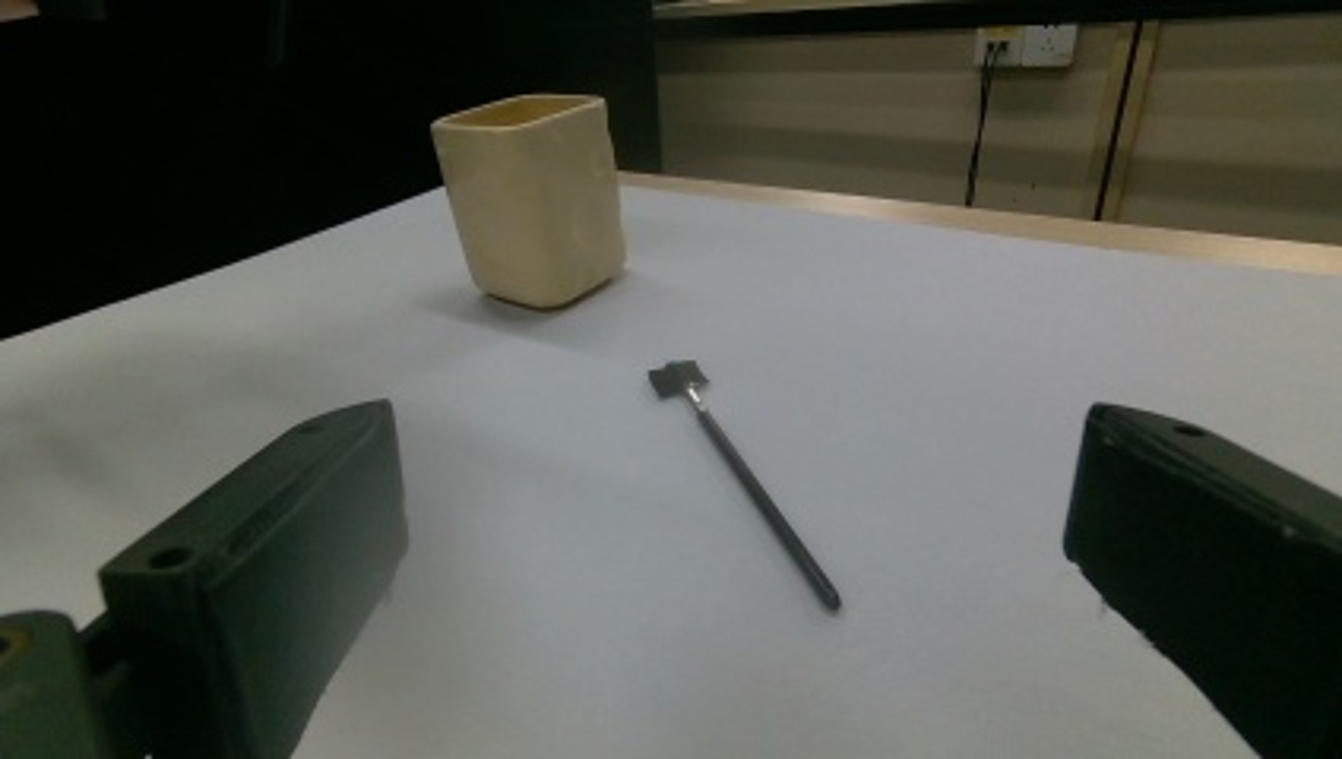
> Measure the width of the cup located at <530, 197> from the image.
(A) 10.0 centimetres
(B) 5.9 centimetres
A
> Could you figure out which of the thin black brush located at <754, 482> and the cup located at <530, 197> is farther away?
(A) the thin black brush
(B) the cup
B
